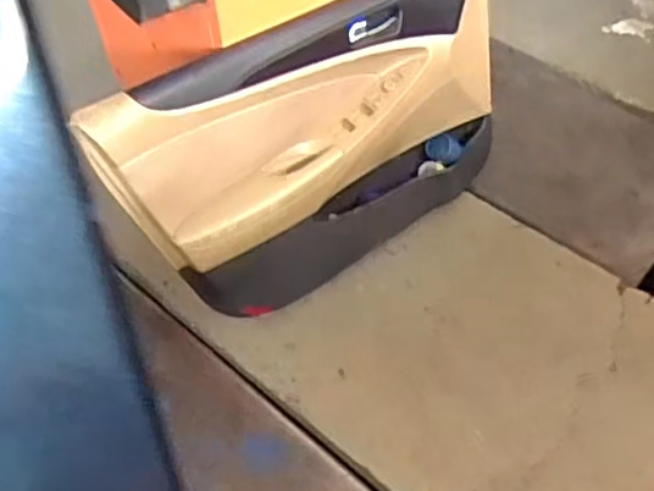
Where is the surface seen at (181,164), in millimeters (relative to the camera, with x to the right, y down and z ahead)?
(-296, -165, 1448)

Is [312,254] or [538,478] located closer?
[538,478]

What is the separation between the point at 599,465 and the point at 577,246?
2.411 ft

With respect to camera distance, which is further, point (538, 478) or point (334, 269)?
point (334, 269)

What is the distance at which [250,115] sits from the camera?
148.7 centimetres

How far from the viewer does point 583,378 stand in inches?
70.68

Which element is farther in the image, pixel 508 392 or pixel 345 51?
pixel 508 392

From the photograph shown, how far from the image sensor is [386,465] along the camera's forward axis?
5.476 ft

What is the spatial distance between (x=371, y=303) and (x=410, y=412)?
31.4cm

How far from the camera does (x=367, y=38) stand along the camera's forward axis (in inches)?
61.91

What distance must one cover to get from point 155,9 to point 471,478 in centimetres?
119.7

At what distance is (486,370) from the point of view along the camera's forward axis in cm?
179.6

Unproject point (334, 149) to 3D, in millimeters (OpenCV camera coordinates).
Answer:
(19, -228, 1694)

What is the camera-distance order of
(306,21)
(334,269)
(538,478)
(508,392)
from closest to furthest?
(306,21) < (538,478) < (508,392) < (334,269)

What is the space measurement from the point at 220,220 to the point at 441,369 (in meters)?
0.67

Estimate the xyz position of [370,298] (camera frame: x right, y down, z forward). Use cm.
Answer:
(11.7, 14.3, 192.4)

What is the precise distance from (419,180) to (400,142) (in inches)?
7.25

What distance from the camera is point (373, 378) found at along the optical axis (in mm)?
1801

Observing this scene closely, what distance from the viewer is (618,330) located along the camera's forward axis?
187.8 centimetres

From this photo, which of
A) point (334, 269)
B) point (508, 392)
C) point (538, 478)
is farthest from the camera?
point (334, 269)

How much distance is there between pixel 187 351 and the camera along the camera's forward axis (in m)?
1.81

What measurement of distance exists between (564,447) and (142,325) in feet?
3.40

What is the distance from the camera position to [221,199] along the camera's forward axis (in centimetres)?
161.0
